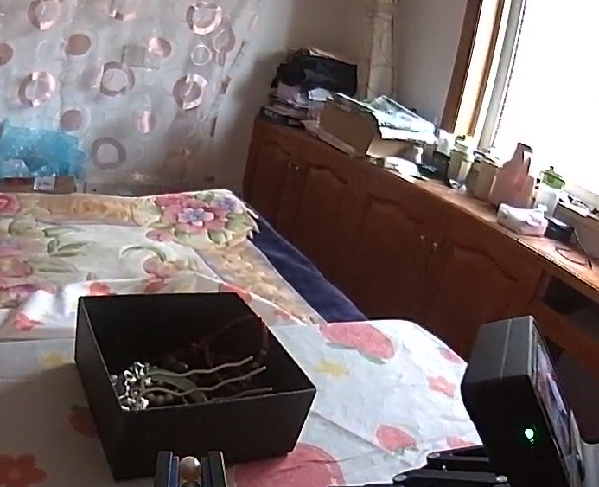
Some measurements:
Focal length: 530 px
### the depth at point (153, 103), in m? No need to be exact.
About 2.13 metres.

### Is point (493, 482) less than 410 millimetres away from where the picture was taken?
yes

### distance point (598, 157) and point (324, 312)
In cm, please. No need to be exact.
Around 129 centimetres, point to point.

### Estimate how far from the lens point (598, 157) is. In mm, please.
Looks like 1731 millimetres.

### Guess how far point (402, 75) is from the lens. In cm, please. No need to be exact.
228 centimetres.

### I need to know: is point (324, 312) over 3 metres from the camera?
no

